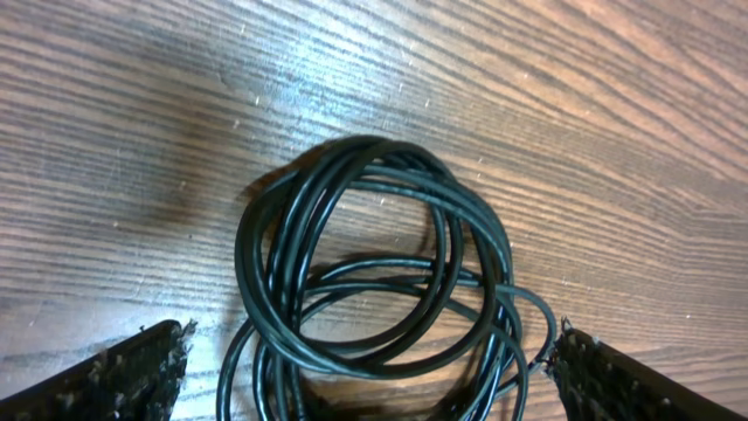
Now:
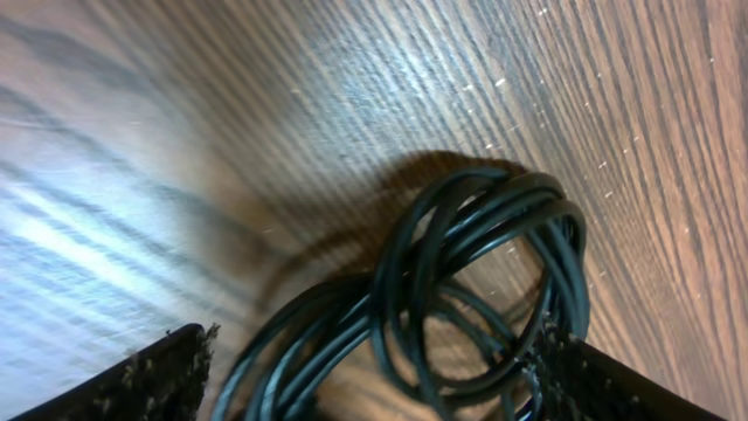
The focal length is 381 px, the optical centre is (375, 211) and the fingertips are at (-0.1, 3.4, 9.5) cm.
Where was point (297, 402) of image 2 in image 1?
[301, 417]
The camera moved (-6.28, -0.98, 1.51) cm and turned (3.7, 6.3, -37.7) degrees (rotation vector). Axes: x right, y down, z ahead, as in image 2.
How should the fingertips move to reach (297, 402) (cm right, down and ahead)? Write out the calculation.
Match in image 1: (301, 417)
Lens distortion: small
Without the rotation = (301, 417) rotated by (-3.7, -6.3, 37.7) degrees = (127, 348)
Parallax in x = 127 - 297 = -170 px
Pixels from centre = 127 - 375 = -248 px
Depth = (focal length * move right - pixels from centre * move ahead) / parallax = (381 * (-6.28) - (-248) * 1.51) / (-170) = (-2392.68 - (-374.48)) / (-170) = -2018.2 / (-170) = 11.9 cm
Right of the camera = (x - centre x) * depth / focal length = (297 - 375) * 11.9 / 381 = -2.4 cm
Down from the camera = (y - centre y) * depth / focal length = (402 - 211) * 11.9 / 381 = 6.0 cm
From the fingertips = (right, down, depth) - fingertips = (-2.4, 6.0, 11.9) - (-0.1, 3.4, 9.5) = (-2.3, 2.6, 2.4) cm
Between the fingers? no
